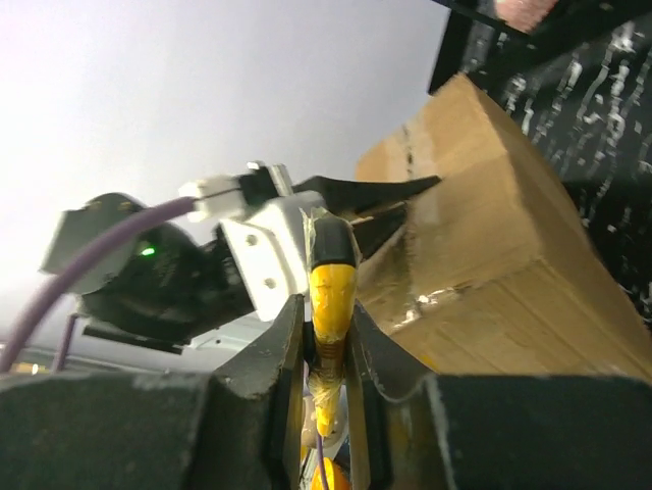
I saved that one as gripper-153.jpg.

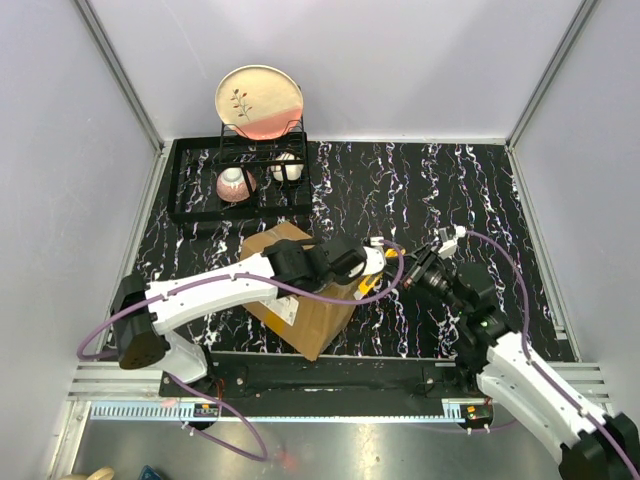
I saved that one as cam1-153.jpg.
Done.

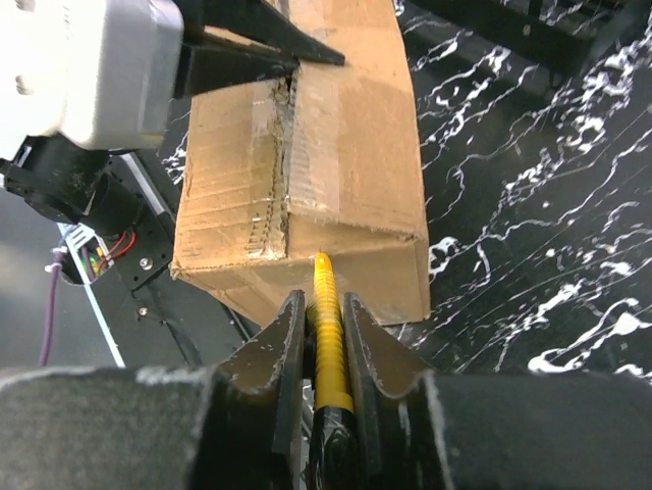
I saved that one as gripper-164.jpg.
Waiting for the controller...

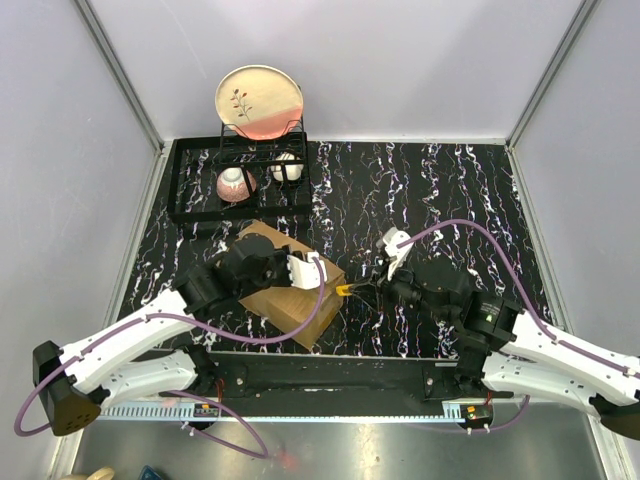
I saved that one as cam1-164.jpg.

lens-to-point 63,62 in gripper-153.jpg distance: 70.6 cm.
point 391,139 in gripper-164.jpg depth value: 21.9 cm.
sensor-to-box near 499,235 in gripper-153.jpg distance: 20.3 cm.
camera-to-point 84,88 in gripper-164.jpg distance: 10.0 cm.
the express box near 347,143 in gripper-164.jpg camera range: 20.6 cm.
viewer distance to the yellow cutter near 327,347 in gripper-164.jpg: 11.1 cm.
